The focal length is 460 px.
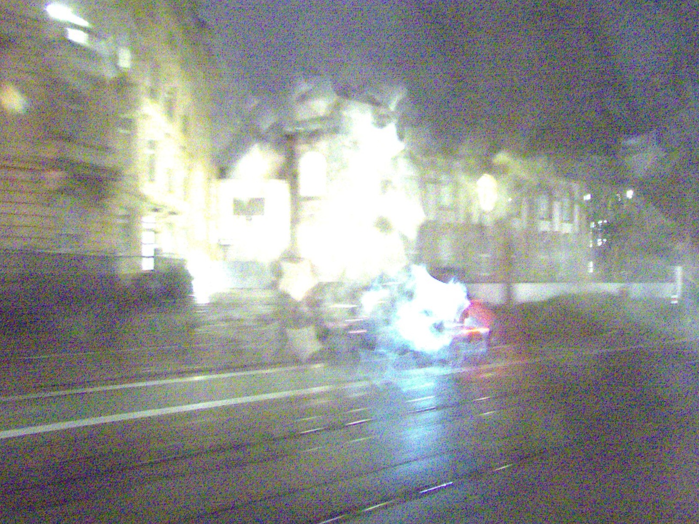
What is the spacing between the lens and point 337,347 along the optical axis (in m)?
9.46

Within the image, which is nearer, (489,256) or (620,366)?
(620,366)

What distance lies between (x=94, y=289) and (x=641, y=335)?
17120 millimetres

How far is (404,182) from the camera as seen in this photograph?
24466 mm

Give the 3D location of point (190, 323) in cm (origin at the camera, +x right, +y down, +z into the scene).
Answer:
(-406, 152, 1150)

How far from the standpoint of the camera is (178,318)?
12.2 metres

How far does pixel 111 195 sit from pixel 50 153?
10.7ft

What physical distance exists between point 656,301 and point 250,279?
25.6 m

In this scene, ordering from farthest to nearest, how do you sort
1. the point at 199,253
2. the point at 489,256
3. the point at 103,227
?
1. the point at 199,253
2. the point at 489,256
3. the point at 103,227

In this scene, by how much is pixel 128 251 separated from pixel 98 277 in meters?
1.52

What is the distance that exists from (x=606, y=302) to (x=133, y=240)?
62.3ft

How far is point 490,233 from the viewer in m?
27.7

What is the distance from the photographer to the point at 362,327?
9801mm

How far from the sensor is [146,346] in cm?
868

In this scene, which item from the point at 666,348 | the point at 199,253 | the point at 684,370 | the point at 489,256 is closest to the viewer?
the point at 684,370

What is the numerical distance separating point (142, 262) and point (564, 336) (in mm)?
18695

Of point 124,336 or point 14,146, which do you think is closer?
point 124,336

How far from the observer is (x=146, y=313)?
42.4ft

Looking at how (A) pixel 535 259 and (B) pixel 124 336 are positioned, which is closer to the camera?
(B) pixel 124 336

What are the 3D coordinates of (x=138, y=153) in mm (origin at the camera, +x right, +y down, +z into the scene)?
(-9810, -4847, 21040)

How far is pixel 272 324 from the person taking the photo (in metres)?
11.8

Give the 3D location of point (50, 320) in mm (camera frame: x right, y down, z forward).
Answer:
(-7538, 1417, 11302)

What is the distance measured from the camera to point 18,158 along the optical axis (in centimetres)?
1490
